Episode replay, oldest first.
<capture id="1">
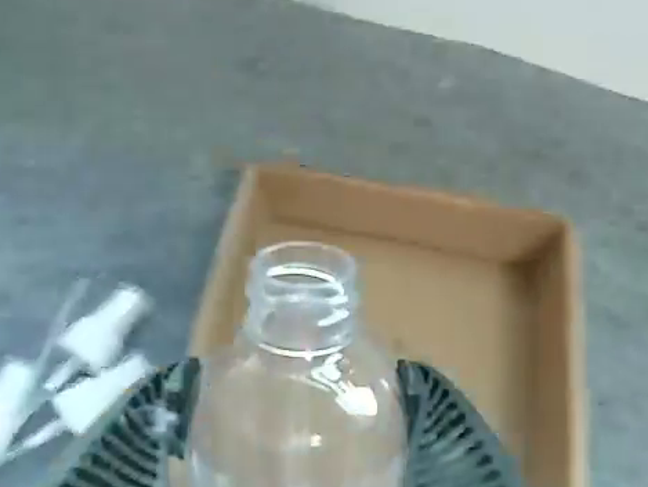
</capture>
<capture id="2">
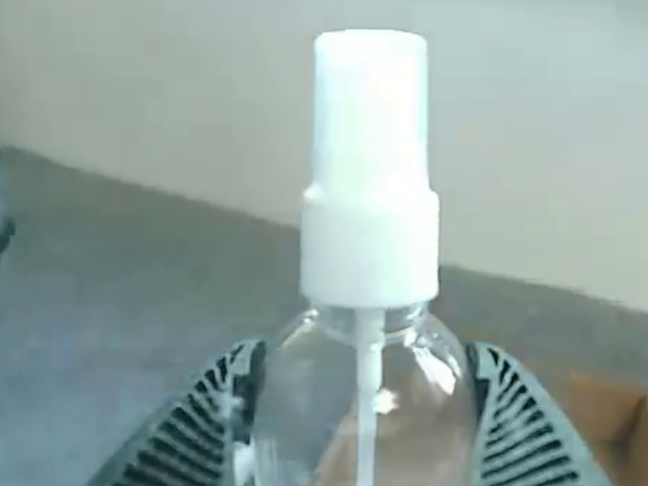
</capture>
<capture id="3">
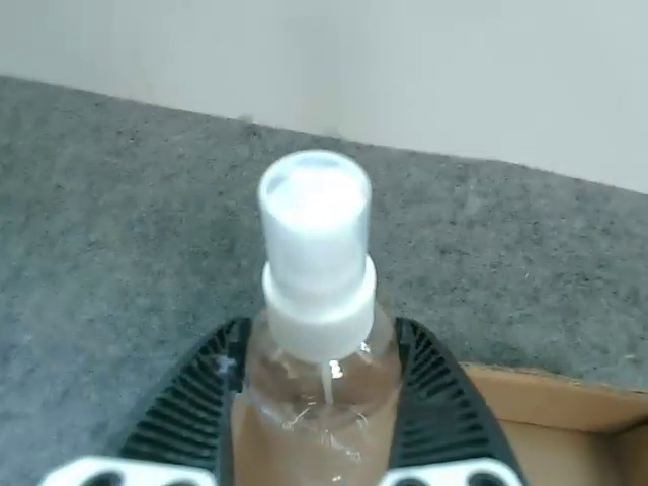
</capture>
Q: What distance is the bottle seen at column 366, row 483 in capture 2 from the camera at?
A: Roughly 10.3 centimetres.
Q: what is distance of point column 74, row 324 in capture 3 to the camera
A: Roughly 23.2 centimetres.
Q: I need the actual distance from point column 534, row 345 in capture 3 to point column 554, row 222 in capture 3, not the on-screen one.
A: Roughly 7.5 centimetres.
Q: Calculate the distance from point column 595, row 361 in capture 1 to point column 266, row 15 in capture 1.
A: Roughly 28.7 centimetres.
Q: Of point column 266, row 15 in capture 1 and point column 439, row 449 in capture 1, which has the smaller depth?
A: Point column 439, row 449 in capture 1.
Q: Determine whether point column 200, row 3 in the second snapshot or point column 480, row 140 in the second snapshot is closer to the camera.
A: Point column 480, row 140 in the second snapshot.
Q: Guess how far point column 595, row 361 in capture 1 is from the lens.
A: Roughly 29.3 centimetres.
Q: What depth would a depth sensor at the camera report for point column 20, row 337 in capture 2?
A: Roughly 43.7 centimetres.
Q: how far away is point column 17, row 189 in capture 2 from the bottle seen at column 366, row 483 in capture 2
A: Roughly 61.9 centimetres.
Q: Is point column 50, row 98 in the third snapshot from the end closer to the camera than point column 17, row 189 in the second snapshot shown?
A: Yes.
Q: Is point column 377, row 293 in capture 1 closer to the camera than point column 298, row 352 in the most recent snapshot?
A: No.
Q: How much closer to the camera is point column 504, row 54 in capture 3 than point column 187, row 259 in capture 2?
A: 29.1 centimetres.
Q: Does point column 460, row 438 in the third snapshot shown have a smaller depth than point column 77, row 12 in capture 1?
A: Yes.
